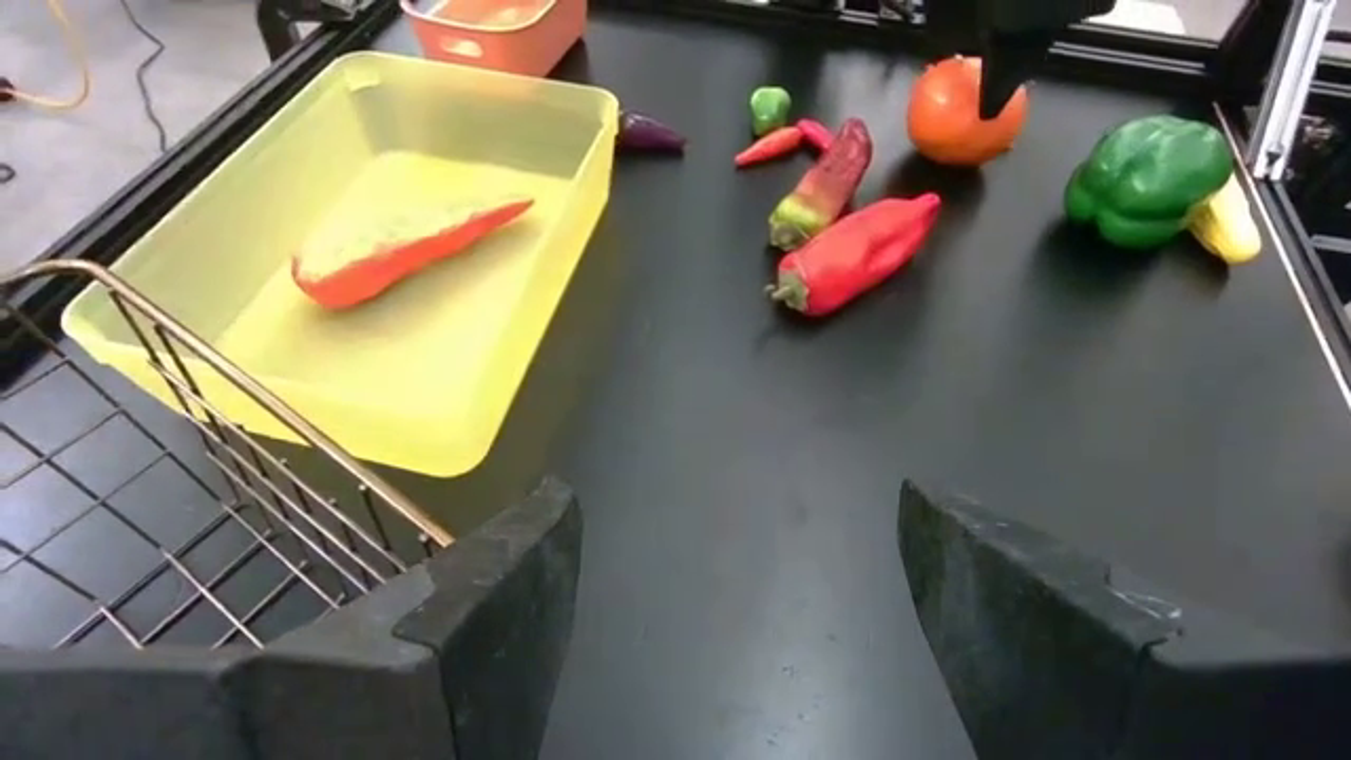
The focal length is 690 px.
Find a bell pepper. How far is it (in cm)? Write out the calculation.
Position in the image: (1155, 167)
Edge pixels: (1103, 137), (1190, 216)
Span in pixels = √((1190 − 1103)² + (216 − 137)²) = 118 px
Real span ≈ 7.2 cm
Depth = focal length × real span / span in pixels = 690 × 7.2 / 118 = 42.1 cm
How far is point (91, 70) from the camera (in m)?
2.11
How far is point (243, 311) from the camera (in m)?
0.38
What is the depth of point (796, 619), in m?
0.29
